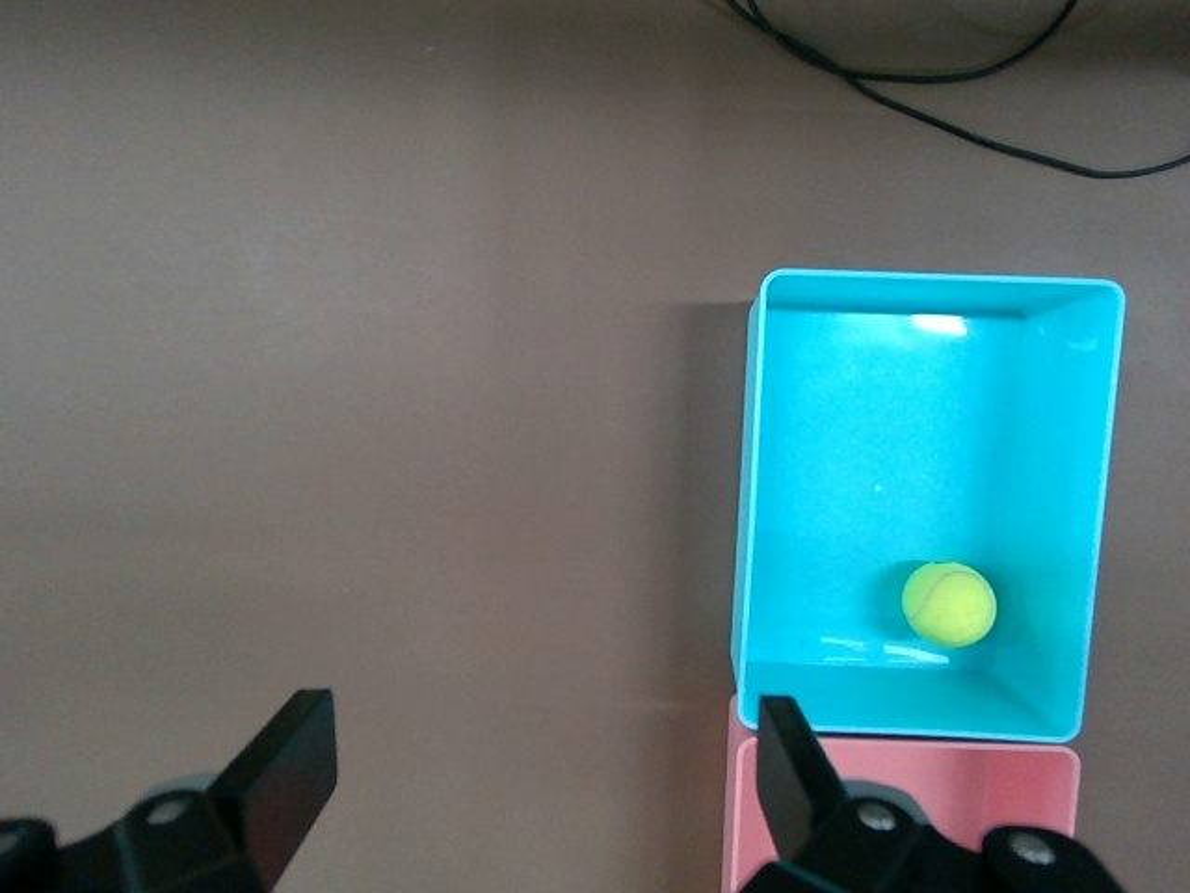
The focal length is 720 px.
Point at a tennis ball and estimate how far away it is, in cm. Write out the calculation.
Position in the image: (949, 603)
Opposite edges: (949, 562), (949, 646)
Size in pixels = 646 - 562 = 84 px
Real size: about 6.3 cm
Distance from the camera = focal length * real size / size in pixels = 720 * 6.3 / 84 = 54.0 cm
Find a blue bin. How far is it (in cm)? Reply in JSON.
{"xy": [926, 413], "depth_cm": 57.7}
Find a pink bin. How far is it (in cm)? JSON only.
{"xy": [973, 786], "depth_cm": 59.3}
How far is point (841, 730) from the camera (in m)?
0.505
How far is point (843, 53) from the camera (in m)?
0.553
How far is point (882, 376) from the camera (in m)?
0.575
